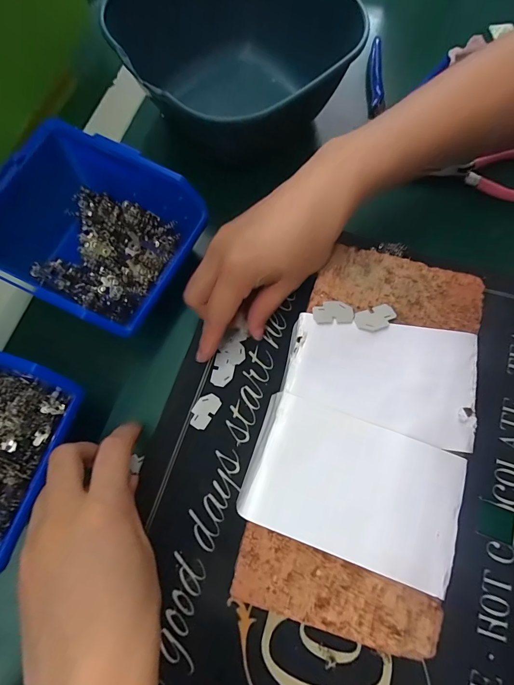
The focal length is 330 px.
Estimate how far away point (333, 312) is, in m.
0.212
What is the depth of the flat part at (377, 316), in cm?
21.4
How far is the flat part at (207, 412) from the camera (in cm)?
24.2
